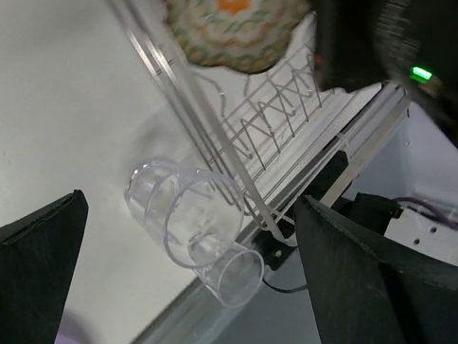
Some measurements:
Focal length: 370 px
How far from the tips of my gripper is the small floral patterned bowl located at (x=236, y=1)?
Answer: 153 millimetres
So is the dish rack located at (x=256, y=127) left of the fingers, or right of them?
Answer: right
What is the projected distance from the fingertips to the dish rack along the approach direction?
Answer: 230 millimetres
